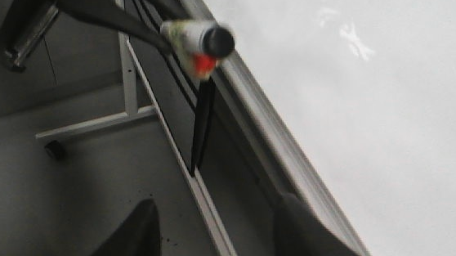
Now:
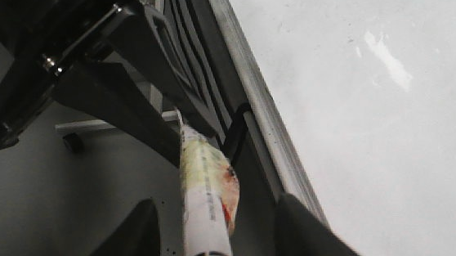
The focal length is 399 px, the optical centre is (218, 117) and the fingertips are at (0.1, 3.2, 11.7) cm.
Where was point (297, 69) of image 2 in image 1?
[243, 5]
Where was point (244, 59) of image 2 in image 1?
[198, 8]
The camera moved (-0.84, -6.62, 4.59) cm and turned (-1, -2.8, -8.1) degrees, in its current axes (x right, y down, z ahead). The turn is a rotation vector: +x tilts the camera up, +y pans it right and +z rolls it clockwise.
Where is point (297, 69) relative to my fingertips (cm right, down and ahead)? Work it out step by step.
Match in image 1: (243, 5)
Lens distortion: small
Without the rotation = (243, 5) rotated by (1, 2.8, 8.1) degrees = (279, 3)
Parallax in y = 3 − 69 = -66 px
Pixels from centre = 3 − 117 = -114 px
Depth = (focal length × move down − pixels from centre × move ahead) ÷ parallax = (399 × (-6.62) − (-114) × 4.59) ÷ (-66) = (-2641.38 − (-523.26)) ÷ (-66) = -2118.12 ÷ (-66) = 32.1 cm
Right of the camera = (x − centre x) × depth ÷ focal length = (297 − 218) × 32.1 ÷ 399 = 6.4 cm
Down from the camera = (y − centre y) × depth ÷ focal length = (69 − 117) × 32.1 ÷ 399 = -3.9 cm
Offset = (right, down, depth) − fingertips = (6.4, -3.9, 32.1) − (0.1, 3.2, 11.7) = (6.3, -7.1, 20.4) cm
Would the fingertips close on that exact spot? no
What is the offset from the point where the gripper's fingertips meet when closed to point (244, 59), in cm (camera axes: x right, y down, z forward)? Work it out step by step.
Match in image 1: (198, 8)
Lens distortion: small
Without the rotation = (198, 8) rotated by (1, 2.8, 8.1) degrees = (234, 0)
Parallax in y = 0 − 59 = -59 px
Pixels from centre = 0 − 117 = -117 px
Depth = (focal length × move down − pixels from centre × move ahead) ÷ parallax = (399 × (-6.62) − (-117) × 4.59) ÷ (-59) = (-2641.38 − (-537.03)) ÷ (-59) = -2104.35 ÷ (-59) = 35.7 cm
Right of the camera = (x − centre x) × depth ÷ focal length = (244 − 218) × 35.7 ÷ 399 = 2.3 cm
Down from the camera = (y − centre y) × depth ÷ focal length = (59 − 117) × 35.7 ÷ 399 = -5.2 cm
Offset = (right, down, depth) − fingertips = (2.3, -5.2, 35.7) − (0.1, 3.2, 11.7) = (2.2, -8.4, 24.0) cm
Would the fingertips close on that exact spot? no
